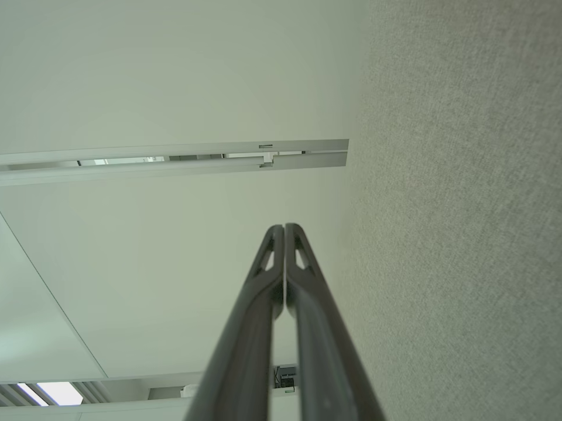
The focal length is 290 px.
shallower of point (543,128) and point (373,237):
point (543,128)
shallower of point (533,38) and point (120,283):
point (533,38)
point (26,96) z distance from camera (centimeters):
63.6
